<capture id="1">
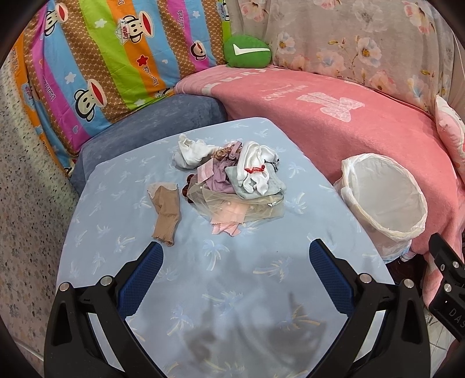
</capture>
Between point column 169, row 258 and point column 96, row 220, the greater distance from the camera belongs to point column 96, row 220.
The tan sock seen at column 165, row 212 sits 30.0 centimeters from the camera.
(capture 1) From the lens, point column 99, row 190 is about 41.0 centimeters away.
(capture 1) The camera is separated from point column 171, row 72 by 86.7 centimeters.
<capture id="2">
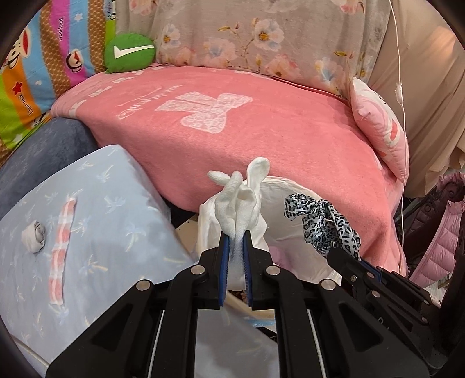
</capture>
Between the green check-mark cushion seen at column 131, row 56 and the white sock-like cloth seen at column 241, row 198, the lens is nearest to the white sock-like cloth.
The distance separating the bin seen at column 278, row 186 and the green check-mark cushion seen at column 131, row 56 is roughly 114.5 centimeters.
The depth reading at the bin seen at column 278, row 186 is 34.2 centimeters.
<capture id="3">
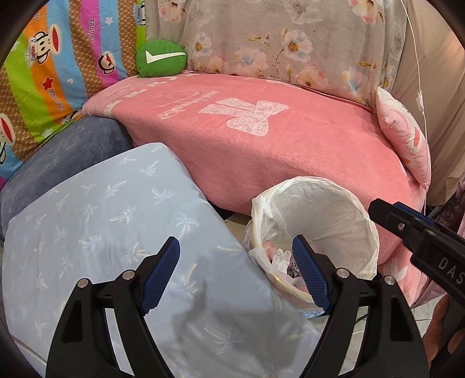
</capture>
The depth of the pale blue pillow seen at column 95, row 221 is 25.6 centimeters.
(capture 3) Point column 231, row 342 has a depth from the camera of 15.9 centimeters.
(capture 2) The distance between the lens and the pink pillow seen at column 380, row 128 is 41.9 centimeters.
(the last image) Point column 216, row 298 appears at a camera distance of 19.9 centimeters.
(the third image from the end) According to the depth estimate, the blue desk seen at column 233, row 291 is 22.0 centimeters from the camera.
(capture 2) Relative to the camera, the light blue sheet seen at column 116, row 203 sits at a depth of 27.0 centimeters.
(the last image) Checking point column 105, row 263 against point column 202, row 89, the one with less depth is point column 105, row 263.
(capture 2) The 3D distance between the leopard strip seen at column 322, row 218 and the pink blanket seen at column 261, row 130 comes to 31.1 centimeters.
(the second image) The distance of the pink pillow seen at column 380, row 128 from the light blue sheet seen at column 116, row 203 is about 74.1 centimeters.
